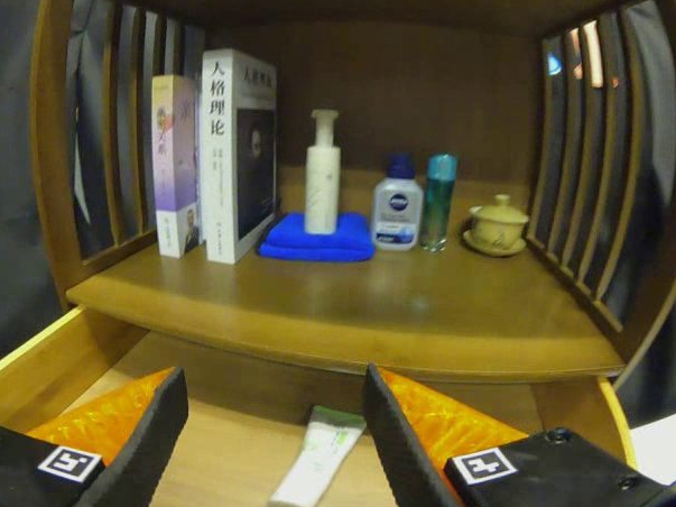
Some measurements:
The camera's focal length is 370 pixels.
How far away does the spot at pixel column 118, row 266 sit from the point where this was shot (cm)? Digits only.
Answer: 34.3
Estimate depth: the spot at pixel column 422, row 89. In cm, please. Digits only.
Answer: 46.6
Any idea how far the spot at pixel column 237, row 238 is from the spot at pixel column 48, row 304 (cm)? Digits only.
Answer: 64.8
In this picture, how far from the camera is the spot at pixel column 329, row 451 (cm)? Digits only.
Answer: 26.4
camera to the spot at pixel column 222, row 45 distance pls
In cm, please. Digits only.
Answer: 46.6
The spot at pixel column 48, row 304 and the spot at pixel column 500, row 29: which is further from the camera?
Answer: spot at pixel column 48, row 304
